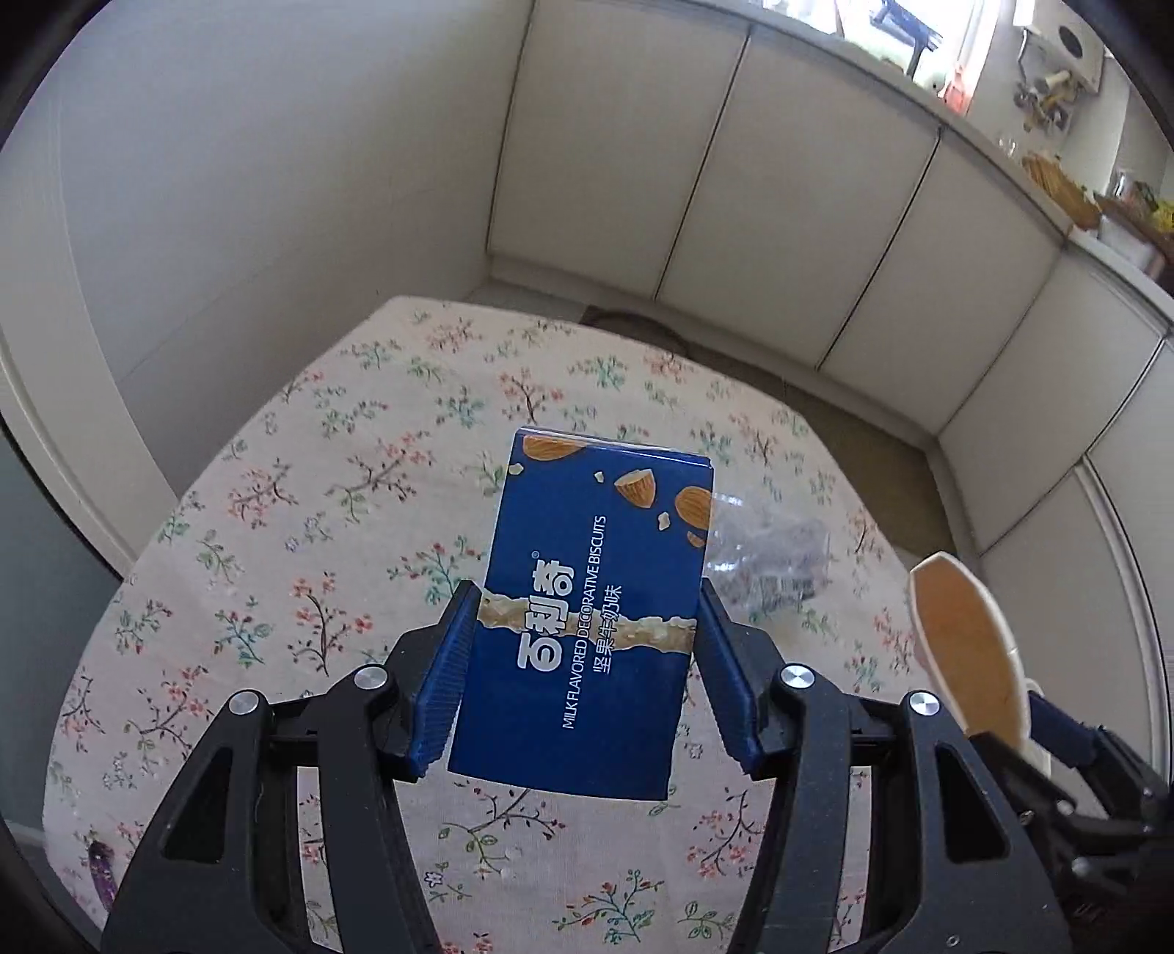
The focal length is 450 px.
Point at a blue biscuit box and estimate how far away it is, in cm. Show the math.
Pixel: (593, 581)
Edges: (482, 598), (693, 634)
Size in pixels = √((693 - 482)² + (634 - 598)²) = 214 px
Actual size ≈ 5.2 cm
Distance = focal length · actual size / size in pixels = 450 · 5.2 / 214 = 10.9 cm
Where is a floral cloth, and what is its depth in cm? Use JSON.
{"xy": [336, 525], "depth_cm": 24.7}
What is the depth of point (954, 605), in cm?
10.8
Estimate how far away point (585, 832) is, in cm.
17.3
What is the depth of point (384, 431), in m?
0.30
